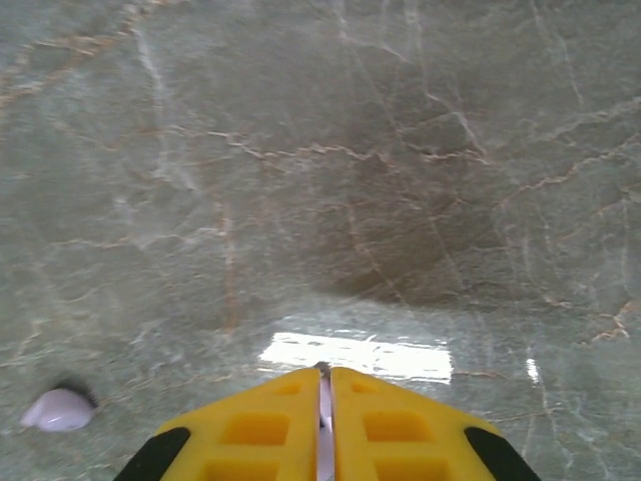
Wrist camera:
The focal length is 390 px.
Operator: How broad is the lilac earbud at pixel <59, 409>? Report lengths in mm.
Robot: 15 millimeters
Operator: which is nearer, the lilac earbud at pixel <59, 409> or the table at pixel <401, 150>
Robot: The table
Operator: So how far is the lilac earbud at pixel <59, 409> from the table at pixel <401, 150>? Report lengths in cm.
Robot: 14.7 centimeters
